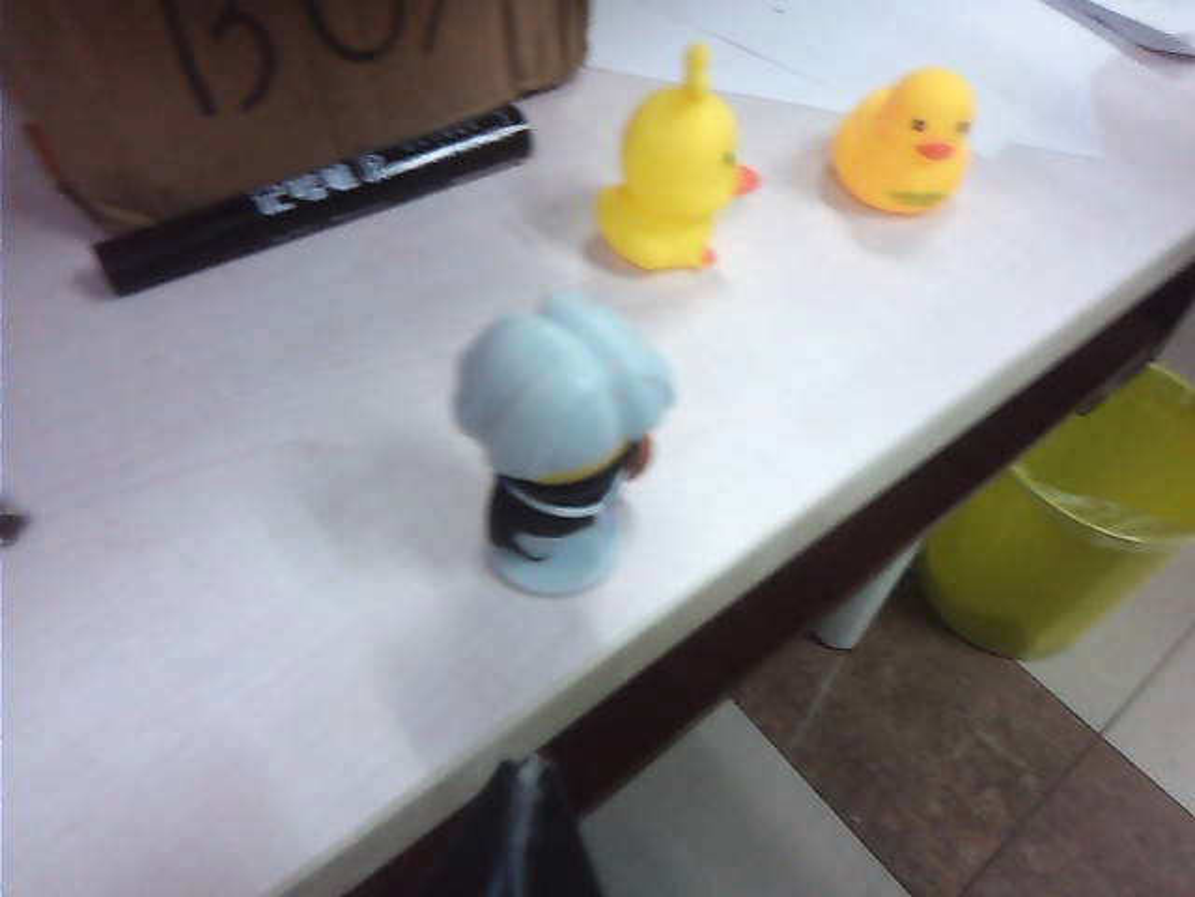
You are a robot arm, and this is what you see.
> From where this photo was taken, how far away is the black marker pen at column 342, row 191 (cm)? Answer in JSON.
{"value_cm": 26.1}
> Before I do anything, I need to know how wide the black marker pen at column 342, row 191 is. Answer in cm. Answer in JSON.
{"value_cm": 1.7}
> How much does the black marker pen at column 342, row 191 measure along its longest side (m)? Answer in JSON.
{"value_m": 0.138}
